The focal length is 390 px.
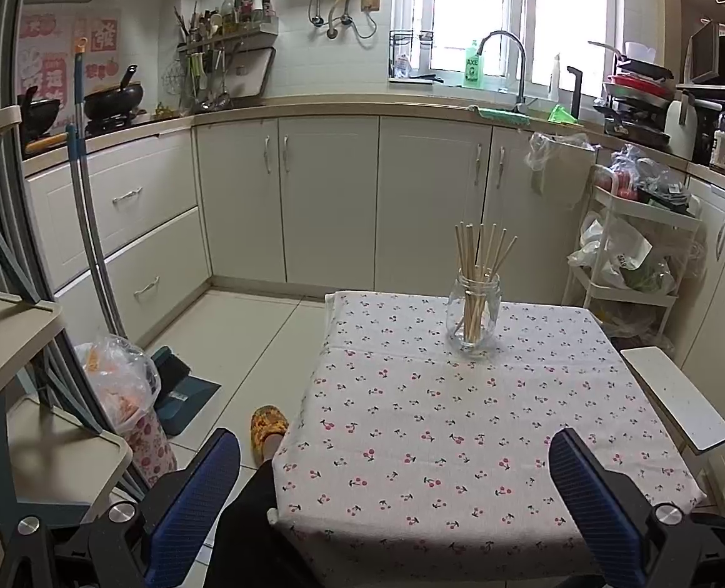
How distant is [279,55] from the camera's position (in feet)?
5.344

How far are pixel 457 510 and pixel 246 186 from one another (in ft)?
4.512

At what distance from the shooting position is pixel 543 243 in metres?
1.241

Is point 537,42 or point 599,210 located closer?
point 599,210

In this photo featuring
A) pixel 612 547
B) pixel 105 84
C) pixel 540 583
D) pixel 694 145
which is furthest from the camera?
pixel 105 84

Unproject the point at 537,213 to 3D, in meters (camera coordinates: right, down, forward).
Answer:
(0.590, -0.283, 1.198)

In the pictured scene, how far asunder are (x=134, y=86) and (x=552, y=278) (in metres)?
1.764

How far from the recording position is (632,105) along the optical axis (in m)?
1.097

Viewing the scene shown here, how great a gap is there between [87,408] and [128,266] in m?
0.806

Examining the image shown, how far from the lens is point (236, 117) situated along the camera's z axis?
1295mm

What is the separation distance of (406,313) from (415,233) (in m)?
0.716

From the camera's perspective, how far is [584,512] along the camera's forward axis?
0.249 feet

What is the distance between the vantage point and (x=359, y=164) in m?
1.294

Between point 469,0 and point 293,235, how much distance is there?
4.708 feet

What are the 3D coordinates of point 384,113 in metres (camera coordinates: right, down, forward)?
(0.065, -0.604, 1.190)

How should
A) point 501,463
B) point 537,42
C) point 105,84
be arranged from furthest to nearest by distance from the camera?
point 537,42 > point 105,84 > point 501,463

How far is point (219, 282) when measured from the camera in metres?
1.678

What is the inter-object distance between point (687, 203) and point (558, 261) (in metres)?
0.527

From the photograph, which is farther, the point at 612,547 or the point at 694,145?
the point at 694,145

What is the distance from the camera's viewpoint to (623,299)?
3.294 feet

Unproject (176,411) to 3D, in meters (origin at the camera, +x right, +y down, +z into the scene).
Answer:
(-0.523, 0.315, 0.947)

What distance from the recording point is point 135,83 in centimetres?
115.7

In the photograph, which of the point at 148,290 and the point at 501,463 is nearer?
the point at 501,463
